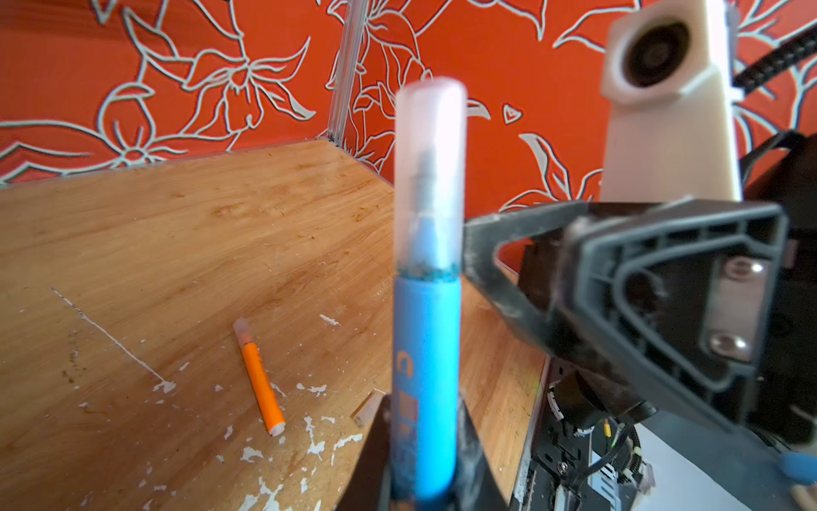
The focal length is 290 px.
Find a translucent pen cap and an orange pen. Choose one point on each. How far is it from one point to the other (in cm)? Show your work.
Translucent pen cap: at (432, 103), depth ≈ 5.3 cm
Orange pen: at (270, 412), depth ≈ 28.8 cm
Offset across the image ≈ 23.5 cm
Depth offset = 28.8 - 5.3 = 23.5 cm
Distance = √(offset across the image² + depth offset²) = √(23.5² + 23.5²) = 33.2 cm
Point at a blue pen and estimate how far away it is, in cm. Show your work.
Pixel: (429, 146)
Edges: (394, 291), (460, 293)
Apparent span = √((460 - 394)² + (293 - 291)²) = 66 px
Physical span ≈ 1.3 cm
Distance from the camera = focal length × physical span / apparent span = 290 × 1.3 / 66 = 5.7 cm
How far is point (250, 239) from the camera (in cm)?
45.3
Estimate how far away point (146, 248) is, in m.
0.381
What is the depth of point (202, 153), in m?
0.583
